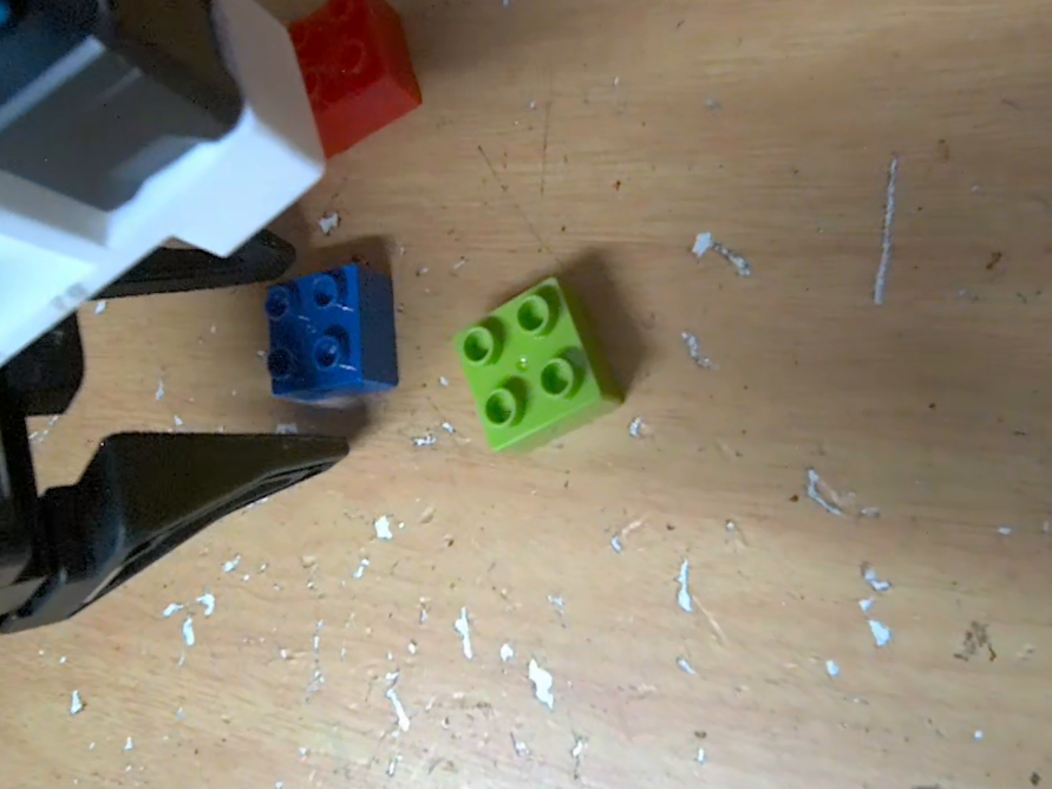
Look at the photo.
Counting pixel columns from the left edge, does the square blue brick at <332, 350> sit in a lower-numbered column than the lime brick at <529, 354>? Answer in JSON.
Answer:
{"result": "yes"}
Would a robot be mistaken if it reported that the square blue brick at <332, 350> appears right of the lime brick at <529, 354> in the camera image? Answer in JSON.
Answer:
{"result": "yes"}
